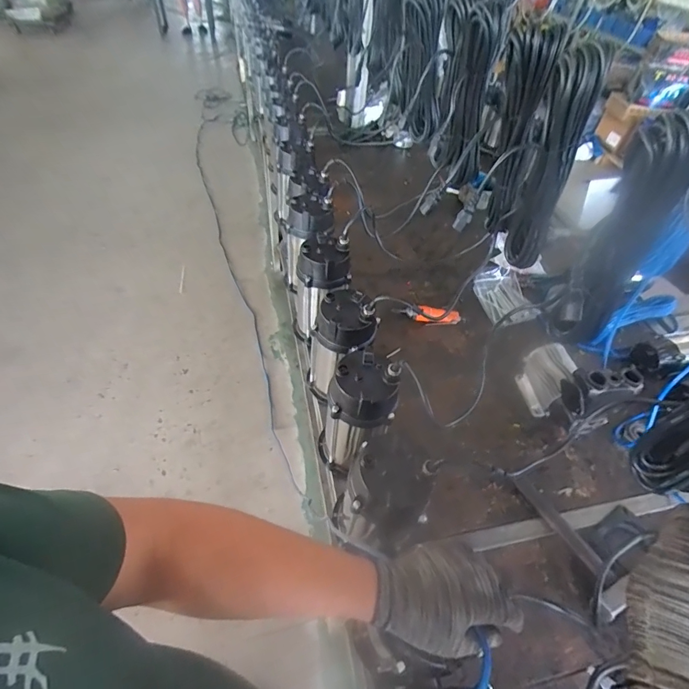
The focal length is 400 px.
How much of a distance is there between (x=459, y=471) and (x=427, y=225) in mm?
963

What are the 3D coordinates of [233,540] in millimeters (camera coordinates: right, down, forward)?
(-113, 200, 410)

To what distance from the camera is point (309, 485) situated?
151.0 centimetres

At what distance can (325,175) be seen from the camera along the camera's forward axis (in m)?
1.102

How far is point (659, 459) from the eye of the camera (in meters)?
0.492

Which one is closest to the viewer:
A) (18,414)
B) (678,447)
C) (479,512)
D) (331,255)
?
(678,447)

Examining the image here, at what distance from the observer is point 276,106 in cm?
146.7

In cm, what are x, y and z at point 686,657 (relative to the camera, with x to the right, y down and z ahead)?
(22.0, 20.1, 25.8)

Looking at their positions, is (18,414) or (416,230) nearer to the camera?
(416,230)

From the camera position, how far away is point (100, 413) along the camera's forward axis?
1696 mm

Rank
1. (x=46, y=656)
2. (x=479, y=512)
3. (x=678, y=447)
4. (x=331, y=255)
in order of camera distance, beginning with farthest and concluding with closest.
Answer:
(x=331, y=255)
(x=479, y=512)
(x=678, y=447)
(x=46, y=656)

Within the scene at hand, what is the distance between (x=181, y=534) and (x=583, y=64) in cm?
72.5

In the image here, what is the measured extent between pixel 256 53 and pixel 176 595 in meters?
2.231

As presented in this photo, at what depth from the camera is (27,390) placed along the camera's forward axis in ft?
5.923

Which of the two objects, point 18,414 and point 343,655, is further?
point 18,414

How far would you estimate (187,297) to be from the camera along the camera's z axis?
216.7cm

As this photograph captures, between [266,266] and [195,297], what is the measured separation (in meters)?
0.472

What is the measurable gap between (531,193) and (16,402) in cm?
214.0

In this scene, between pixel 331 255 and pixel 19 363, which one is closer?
pixel 331 255

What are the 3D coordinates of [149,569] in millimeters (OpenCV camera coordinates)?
(-181, 209, 373)

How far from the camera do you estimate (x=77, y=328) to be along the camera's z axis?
2.020 m

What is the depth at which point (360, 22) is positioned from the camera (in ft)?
5.139

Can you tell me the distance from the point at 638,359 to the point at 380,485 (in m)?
0.864
